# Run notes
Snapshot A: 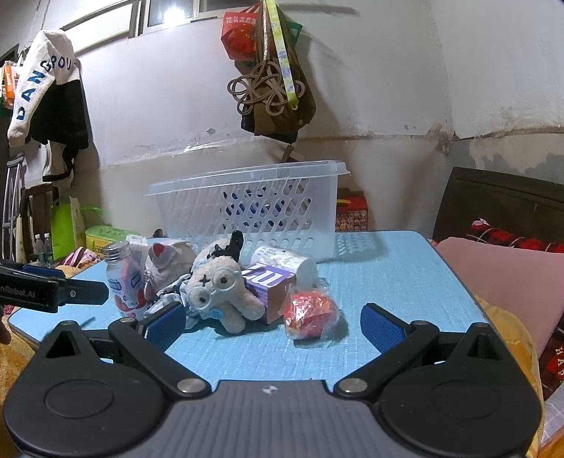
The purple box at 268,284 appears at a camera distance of twenty-two centimetres.
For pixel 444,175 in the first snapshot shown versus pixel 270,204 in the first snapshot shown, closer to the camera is pixel 270,204 in the first snapshot shown.
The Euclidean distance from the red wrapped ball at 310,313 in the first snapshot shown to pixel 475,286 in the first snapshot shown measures sixty-six centimetres.
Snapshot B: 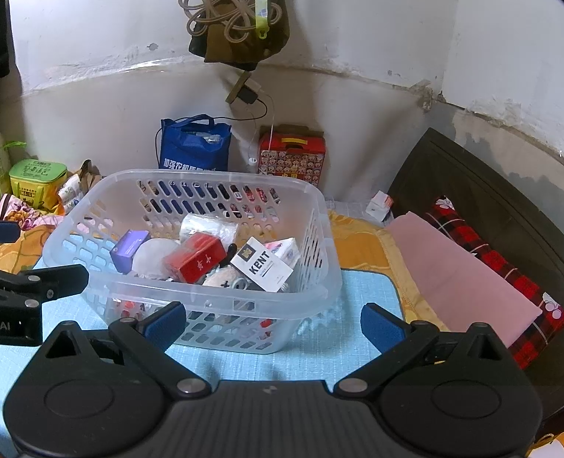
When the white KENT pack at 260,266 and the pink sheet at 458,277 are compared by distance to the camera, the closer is the white KENT pack.
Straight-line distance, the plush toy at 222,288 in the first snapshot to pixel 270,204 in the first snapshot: fifteen centimetres.
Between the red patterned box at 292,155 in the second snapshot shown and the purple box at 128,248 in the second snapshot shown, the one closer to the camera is the purple box.
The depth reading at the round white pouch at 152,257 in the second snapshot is twenty-eight centimetres.
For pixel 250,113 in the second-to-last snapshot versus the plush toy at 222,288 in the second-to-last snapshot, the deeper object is pixel 250,113 in the second-to-last snapshot.
